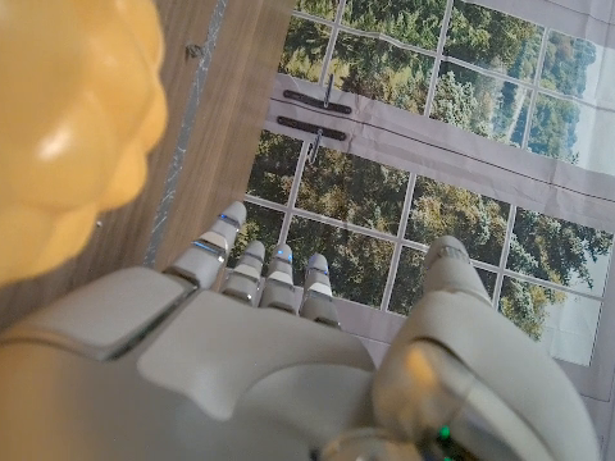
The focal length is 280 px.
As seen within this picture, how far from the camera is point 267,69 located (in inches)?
17.65

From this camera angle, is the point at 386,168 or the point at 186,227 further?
the point at 386,168

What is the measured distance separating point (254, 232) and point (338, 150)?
198mm

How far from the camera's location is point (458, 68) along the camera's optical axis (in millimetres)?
524

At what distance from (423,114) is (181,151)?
437 millimetres

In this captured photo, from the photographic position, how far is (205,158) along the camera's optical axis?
0.29 m

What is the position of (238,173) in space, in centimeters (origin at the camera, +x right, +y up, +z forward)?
(-9.8, 7.6, 42.1)

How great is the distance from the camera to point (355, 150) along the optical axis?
19.78 inches

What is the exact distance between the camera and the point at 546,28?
1.750ft

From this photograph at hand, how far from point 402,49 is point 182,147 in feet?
1.54

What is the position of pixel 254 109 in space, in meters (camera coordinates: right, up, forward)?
(-0.077, 0.163, 0.428)

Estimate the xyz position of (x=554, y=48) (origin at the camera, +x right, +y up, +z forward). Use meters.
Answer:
(0.474, 0.324, 0.530)

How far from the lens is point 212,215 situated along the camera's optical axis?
1.149 ft

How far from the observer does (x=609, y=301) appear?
488 millimetres

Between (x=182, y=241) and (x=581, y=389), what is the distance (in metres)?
0.69

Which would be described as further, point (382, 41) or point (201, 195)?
point (382, 41)

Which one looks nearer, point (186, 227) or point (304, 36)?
point (186, 227)

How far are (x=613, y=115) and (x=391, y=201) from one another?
464 millimetres

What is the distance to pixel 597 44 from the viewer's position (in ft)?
1.74

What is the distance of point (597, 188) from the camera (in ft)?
1.66

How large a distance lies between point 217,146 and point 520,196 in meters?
0.53
